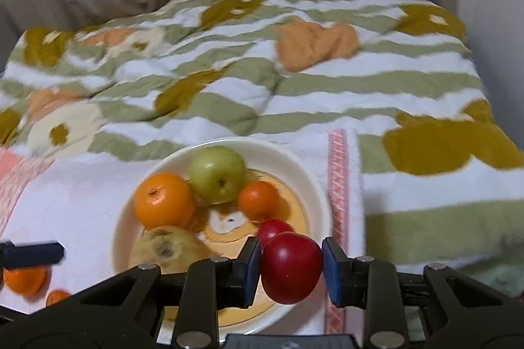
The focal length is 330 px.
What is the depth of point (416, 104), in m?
0.63
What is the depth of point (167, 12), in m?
1.10
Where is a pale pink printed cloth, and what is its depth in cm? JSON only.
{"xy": [18, 199], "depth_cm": 37.4}
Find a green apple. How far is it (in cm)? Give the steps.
Position in the image: (217, 168)
Edge pixels: (189, 174), (246, 174)
Size in the image = 246 - 189 = 57 px
Real size ≈ 5.2 cm
Depth = focal length · real size / size in the image = 330 · 5.2 / 57 = 30.1 cm
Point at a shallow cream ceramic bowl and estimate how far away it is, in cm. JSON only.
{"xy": [266, 157], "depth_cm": 31.8}
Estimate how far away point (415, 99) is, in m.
0.64
